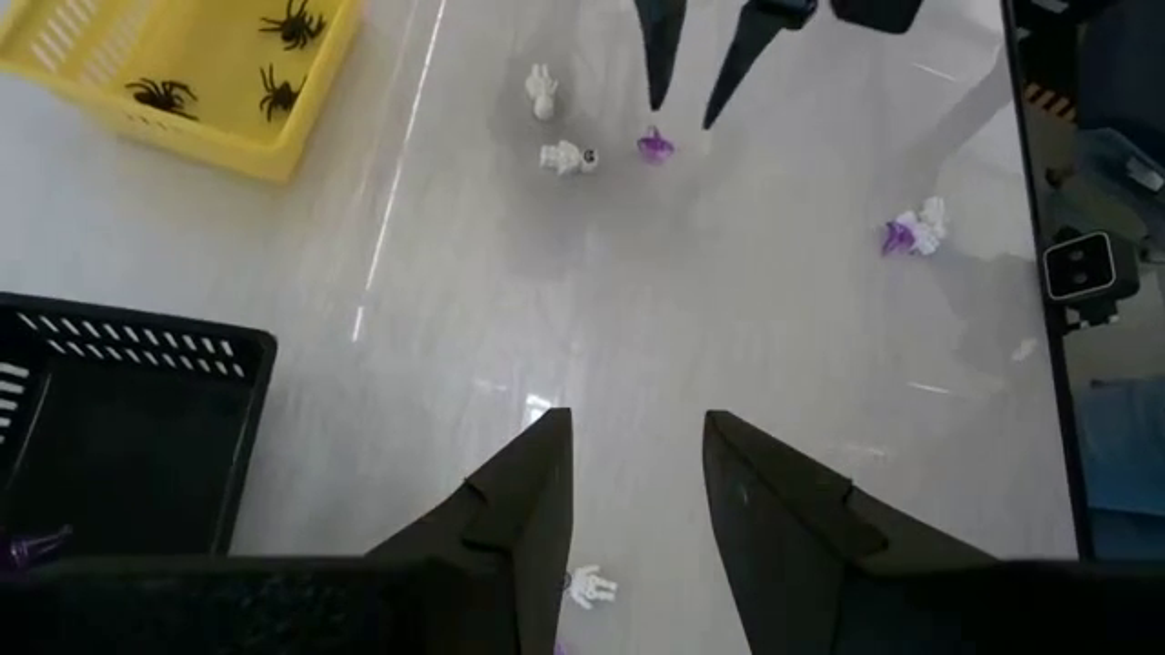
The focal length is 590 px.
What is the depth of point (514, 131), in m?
0.35
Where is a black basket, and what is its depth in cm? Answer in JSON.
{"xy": [131, 384], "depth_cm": 25.7}
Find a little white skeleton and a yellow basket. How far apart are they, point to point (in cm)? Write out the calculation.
Little white skeleton: at (565, 157), depth ≈ 34.6 cm
Yellow basket: at (82, 46), depth ≈ 26.5 cm
Gap in the image plane ≈ 21.7 cm
Depth gap = 34.6 − 26.5 = 8.1 cm
Straight-line distance = √(gap in the image plane² + depth gap²) = √(21.7² + 8.1²) = 23.2 cm
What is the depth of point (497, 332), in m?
0.32
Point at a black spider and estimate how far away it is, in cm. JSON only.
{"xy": [297, 28], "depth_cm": 32.3}
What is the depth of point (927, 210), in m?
0.43
